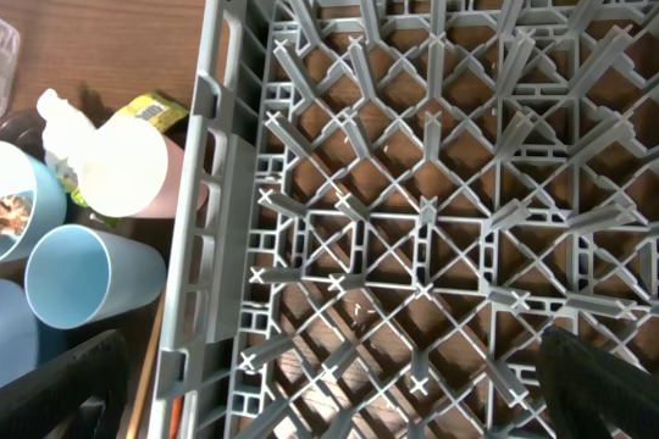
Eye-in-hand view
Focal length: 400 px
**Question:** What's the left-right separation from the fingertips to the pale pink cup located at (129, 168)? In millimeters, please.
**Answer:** I'd say 156 mm to the left.

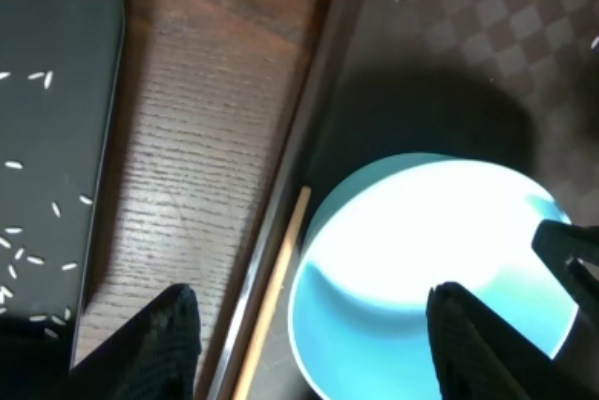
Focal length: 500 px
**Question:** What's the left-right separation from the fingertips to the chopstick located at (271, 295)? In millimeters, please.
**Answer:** I'd say 20 mm to the left.

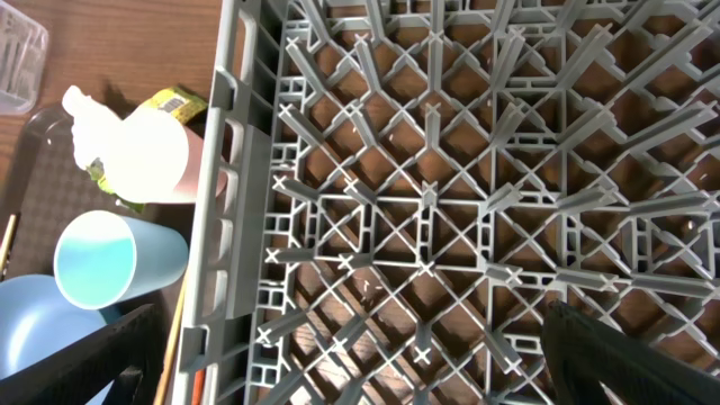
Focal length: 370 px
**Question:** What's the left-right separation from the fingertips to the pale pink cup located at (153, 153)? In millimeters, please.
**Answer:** I'd say 165 mm to the left.

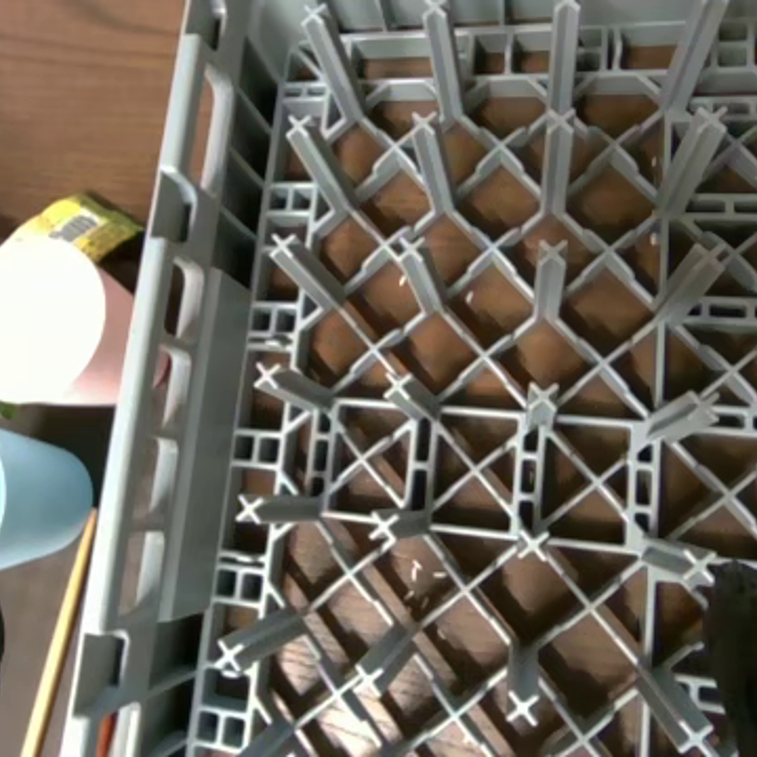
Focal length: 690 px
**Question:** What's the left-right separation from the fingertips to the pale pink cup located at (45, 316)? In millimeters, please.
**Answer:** I'd say 142 mm to the left.

